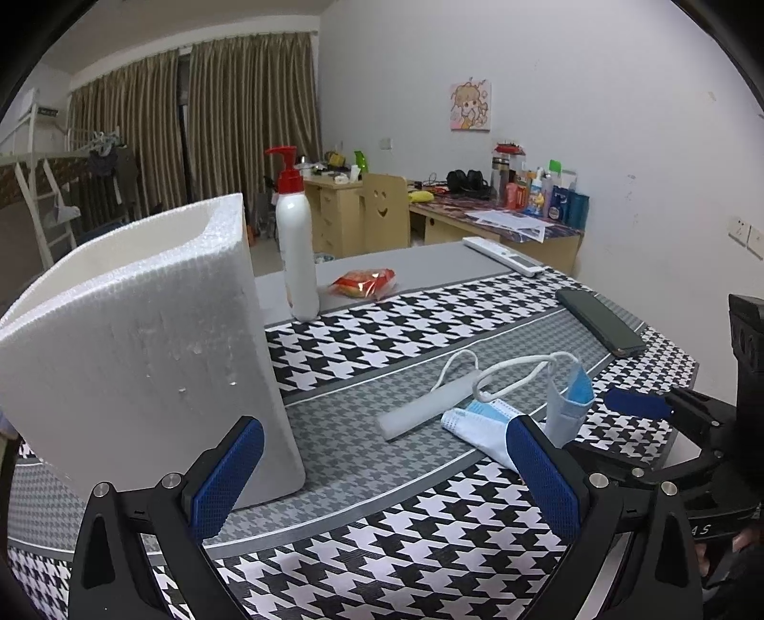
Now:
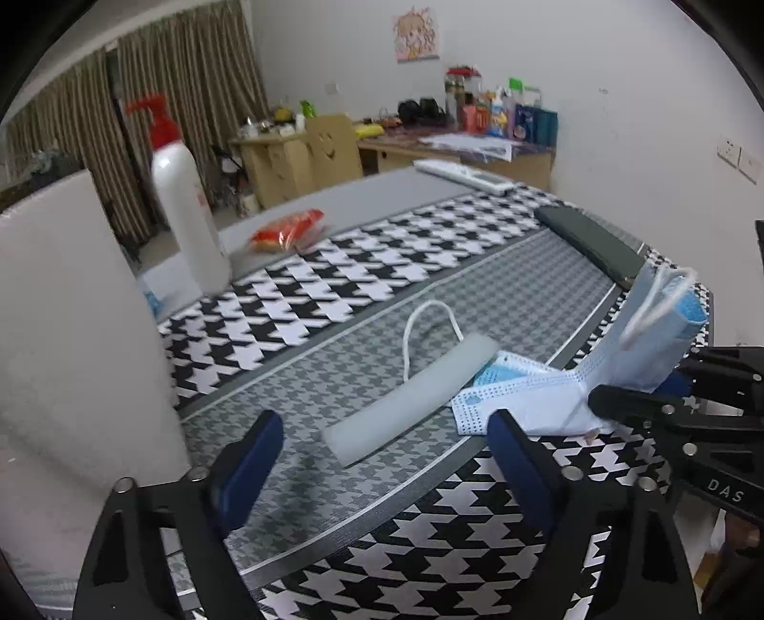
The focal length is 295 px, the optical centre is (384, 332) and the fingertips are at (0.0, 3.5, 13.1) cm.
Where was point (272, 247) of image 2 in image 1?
[353, 293]
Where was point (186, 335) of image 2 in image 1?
[282, 346]
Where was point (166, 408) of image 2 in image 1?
[277, 394]
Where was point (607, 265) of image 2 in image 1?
[605, 339]
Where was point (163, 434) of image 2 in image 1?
[275, 412]
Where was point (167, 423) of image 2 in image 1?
[279, 405]
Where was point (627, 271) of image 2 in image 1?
[620, 344]
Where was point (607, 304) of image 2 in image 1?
[600, 367]
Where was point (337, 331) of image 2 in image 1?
[410, 363]
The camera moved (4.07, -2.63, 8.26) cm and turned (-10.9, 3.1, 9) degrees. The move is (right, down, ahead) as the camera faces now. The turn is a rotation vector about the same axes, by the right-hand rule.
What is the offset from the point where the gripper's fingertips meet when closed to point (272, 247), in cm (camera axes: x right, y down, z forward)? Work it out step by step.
Match in image 1: (353, 293)
Lens distortion: too large to triangulate
Depth by eye ≈ 27.2 cm
Right of the camera ≈ -11.2 cm
Down from the camera ≈ -8.5 cm
From the fingertips = (right, down, depth) - fingertips = (-11.2, -8.5, 27.2) - (0.0, 3.5, 13.1) = (-11.2, -12.0, 14.1) cm
Would the fingertips close on that exact spot? no
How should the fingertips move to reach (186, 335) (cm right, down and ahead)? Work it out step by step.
Match in image 1: (282, 346)
Lens distortion: too large to triangulate
Depth by eye ≈ 20.6 cm
Right of the camera ≈ -16.4 cm
Down from the camera ≈ 0.2 cm
From the fingertips = (right, down, depth) - fingertips = (-16.4, 0.2, 20.6) - (0.0, 3.5, 13.1) = (-16.4, -3.3, 7.5) cm
Would the fingertips close on that exact spot? no
